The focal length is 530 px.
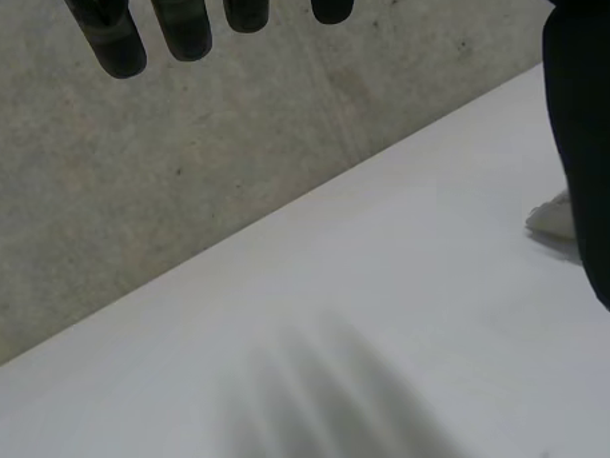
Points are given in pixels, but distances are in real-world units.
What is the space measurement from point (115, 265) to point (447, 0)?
1.797ft

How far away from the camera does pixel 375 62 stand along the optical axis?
0.680 metres

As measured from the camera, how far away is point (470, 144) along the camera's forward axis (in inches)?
22.27

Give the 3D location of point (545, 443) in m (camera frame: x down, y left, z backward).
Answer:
(0.085, -0.094, -0.199)

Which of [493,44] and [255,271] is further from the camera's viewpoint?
[493,44]

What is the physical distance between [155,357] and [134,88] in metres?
0.320

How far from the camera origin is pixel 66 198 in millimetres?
615

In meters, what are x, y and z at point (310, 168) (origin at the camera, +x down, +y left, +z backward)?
(-0.079, -0.008, -0.685)

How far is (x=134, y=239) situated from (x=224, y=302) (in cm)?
21.6

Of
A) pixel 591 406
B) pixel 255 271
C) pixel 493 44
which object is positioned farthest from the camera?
pixel 493 44

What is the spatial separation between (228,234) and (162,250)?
8.2 cm

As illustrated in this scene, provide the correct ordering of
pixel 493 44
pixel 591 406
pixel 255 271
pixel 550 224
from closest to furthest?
pixel 591 406, pixel 550 224, pixel 255 271, pixel 493 44

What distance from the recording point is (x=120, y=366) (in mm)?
457

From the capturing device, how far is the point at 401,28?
0.679 metres

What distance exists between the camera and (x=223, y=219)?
0.667 m

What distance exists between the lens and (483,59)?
722 millimetres

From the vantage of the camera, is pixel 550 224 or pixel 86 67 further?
pixel 86 67

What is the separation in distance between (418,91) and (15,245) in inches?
20.76

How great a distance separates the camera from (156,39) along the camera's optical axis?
603 mm

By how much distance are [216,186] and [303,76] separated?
175mm

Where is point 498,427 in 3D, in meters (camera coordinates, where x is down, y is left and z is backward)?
(0.084, -0.082, -0.216)

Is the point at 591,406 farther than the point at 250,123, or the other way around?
the point at 250,123

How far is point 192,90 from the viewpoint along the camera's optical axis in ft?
2.055
